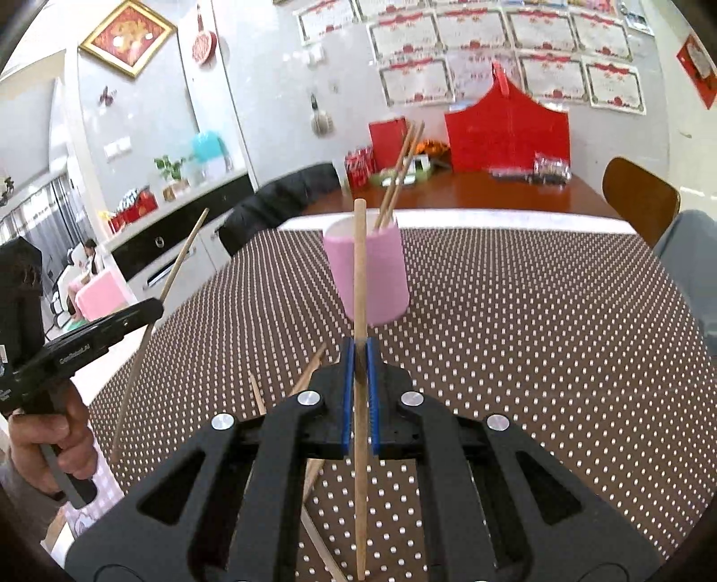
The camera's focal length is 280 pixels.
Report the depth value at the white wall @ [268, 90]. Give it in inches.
42.3
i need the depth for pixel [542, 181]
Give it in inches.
24.2
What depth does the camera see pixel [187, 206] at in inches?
42.2
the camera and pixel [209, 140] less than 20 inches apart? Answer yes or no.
no
